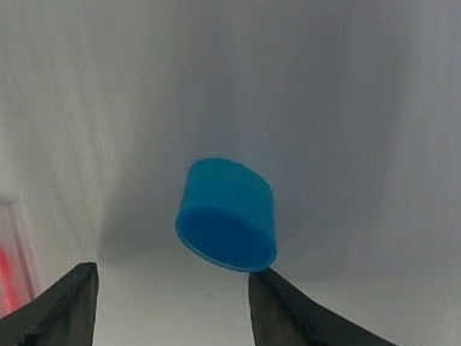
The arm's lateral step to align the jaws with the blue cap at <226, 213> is 1.4 cm right.
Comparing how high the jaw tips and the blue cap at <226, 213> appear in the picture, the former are lower.
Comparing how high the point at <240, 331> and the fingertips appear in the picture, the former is lower.
